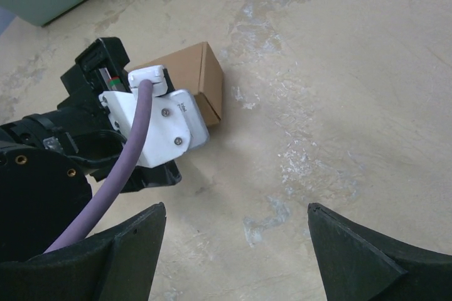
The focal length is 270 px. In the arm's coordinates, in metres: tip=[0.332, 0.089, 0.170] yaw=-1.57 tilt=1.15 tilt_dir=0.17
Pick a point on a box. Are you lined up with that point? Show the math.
Box: pixel (191, 65)
Going straight down, the gripper lands at: (288, 240)
Gap right in the image ≈ -0.088 m
Gap up in the image ≈ 0.198 m
Image right, in the arm's axes = (cos(yaw), sin(yaw)) = (cos(-1.57), sin(-1.57)) = (0.001, -1.000)
Image up, in the arm's axes = (-sin(yaw), cos(yaw)) = (1.000, 0.001)
Move = gap right × image right + gap up × image up = -0.088 × (0.001, -1.000) + 0.198 × (1.000, 0.001) = (0.198, 0.088) m
Goal = tip + move = (0.332, 0.089) + (0.198, 0.088) = (0.530, 0.177) m
Length of the move = √(0.198² + 0.088²) = 0.217 m
Lined up (within 0.02 m)? 0.217 ≥ 0.02, so no
